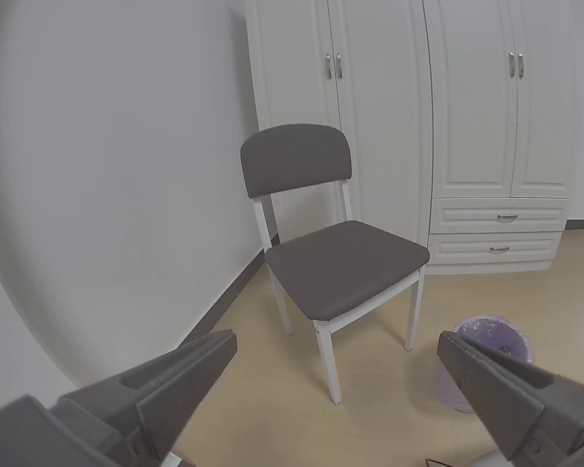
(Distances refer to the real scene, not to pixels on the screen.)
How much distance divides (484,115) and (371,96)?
1.631 ft

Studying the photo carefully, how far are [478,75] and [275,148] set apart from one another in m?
0.88

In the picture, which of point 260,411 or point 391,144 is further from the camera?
point 391,144

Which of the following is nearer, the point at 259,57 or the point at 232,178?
the point at 259,57

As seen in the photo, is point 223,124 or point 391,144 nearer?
point 391,144

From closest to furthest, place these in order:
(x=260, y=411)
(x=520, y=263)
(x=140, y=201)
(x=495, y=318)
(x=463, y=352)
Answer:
1. (x=463, y=352)
2. (x=495, y=318)
3. (x=260, y=411)
4. (x=140, y=201)
5. (x=520, y=263)

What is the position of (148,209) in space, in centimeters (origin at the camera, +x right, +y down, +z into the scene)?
(-52.2, -8.2, 76.0)

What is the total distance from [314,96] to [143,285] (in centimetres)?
100.4

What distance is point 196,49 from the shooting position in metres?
0.85

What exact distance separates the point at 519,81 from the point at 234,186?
4.869 feet

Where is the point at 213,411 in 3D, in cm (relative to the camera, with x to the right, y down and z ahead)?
(-29.3, 60.9, 65.8)

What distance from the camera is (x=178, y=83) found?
2.646 ft

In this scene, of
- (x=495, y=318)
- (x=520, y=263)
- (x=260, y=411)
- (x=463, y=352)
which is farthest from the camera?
(x=520, y=263)

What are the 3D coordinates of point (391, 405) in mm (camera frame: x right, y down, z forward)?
(284, 546, 555)

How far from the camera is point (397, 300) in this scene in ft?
3.20

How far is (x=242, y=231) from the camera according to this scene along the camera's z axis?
4.300 ft

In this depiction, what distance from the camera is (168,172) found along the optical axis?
83.2cm

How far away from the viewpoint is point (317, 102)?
0.89m

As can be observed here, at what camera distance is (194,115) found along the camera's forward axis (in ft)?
3.03

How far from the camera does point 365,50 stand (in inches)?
28.50

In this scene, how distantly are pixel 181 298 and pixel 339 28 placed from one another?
4.259 feet

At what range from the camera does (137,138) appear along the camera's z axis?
688 mm

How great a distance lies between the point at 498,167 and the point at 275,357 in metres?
1.25
